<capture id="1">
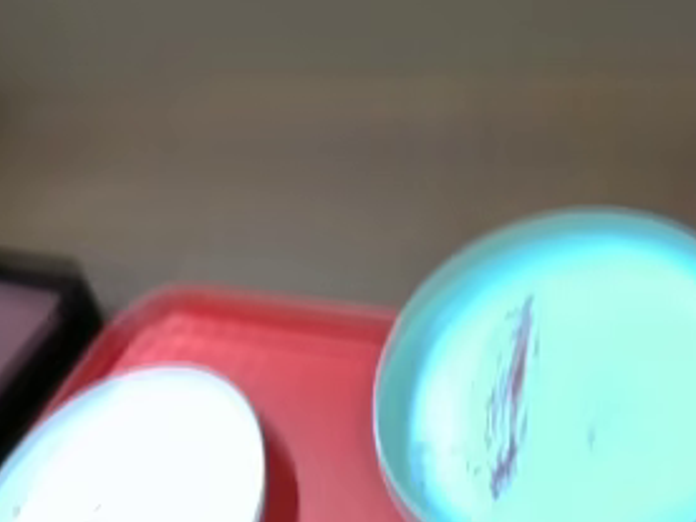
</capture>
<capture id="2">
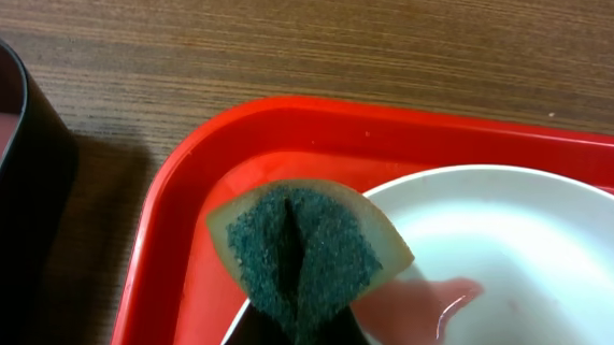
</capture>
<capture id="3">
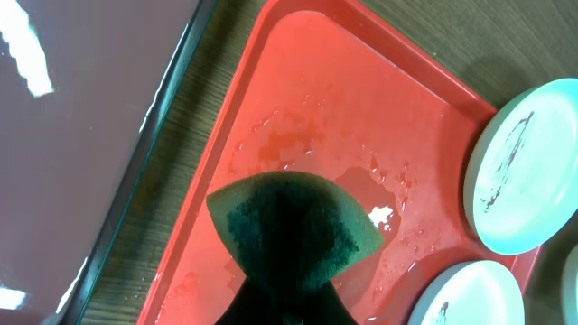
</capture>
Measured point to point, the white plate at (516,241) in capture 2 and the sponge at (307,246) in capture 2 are 9.4 cm apart.
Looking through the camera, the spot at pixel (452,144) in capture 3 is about 27.8 cm away.
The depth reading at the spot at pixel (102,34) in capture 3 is 15.7 cm.
